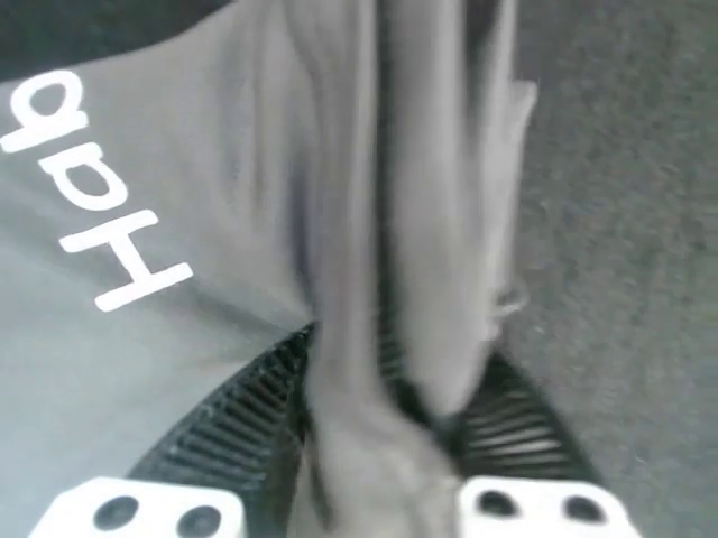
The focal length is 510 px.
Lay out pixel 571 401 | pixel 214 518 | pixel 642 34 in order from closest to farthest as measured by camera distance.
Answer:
pixel 214 518 < pixel 642 34 < pixel 571 401

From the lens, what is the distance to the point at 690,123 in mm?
102

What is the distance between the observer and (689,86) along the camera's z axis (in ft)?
0.324

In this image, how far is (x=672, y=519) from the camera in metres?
0.147

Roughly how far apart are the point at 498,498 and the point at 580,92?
0.254ft

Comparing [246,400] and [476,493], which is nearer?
[476,493]

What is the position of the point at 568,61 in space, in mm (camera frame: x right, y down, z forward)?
(42, -39, 100)

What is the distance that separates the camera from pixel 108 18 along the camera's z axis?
10.1 cm

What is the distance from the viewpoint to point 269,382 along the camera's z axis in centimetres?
10.7

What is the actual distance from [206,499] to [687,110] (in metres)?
0.112

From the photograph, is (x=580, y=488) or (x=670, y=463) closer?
(x=580, y=488)

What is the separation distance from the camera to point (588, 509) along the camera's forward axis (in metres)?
0.078

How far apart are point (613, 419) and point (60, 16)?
6.24 inches

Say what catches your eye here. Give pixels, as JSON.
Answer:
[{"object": "brown cloth", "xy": [146, 335]}]

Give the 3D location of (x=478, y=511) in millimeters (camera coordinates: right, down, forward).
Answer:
(19, 37, 77)

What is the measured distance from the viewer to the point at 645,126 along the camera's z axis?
0.103 metres

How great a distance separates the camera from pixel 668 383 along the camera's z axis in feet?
0.421

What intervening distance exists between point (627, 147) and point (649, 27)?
0.023m
